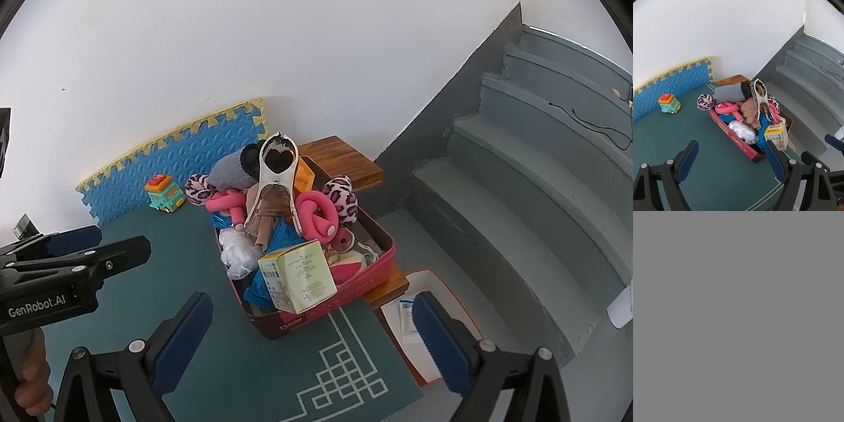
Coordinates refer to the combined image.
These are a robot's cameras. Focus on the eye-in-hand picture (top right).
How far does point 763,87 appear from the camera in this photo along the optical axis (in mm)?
271

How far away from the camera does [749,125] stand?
26.1cm

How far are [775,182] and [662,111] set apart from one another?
0.49m

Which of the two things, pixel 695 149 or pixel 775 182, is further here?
pixel 775 182

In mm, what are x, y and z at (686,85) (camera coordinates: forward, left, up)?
(471, 270, 108)

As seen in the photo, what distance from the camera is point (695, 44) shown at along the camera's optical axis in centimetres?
39.9

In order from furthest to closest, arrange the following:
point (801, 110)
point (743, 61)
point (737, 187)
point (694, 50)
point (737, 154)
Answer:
point (801, 110), point (743, 61), point (694, 50), point (737, 154), point (737, 187)

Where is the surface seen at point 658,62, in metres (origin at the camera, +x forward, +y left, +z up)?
(0.314, 0.359, 0.207)

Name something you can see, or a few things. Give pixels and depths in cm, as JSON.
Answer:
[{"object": "red box", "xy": [729, 130], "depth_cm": 26.3}, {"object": "yellow-green carton", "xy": [776, 135], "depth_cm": 20.4}, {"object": "large metal clip", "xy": [758, 101], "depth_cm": 23.9}]

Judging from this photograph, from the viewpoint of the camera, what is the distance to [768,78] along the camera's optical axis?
1.02 m

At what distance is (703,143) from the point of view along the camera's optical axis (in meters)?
0.28

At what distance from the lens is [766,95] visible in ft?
0.84

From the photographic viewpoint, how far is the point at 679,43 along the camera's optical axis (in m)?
0.34

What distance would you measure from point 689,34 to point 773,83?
3.183ft

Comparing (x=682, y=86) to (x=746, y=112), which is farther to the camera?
(x=682, y=86)

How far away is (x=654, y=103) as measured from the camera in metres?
0.38

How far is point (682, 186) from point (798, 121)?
0.92 m

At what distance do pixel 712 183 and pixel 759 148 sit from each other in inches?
6.20
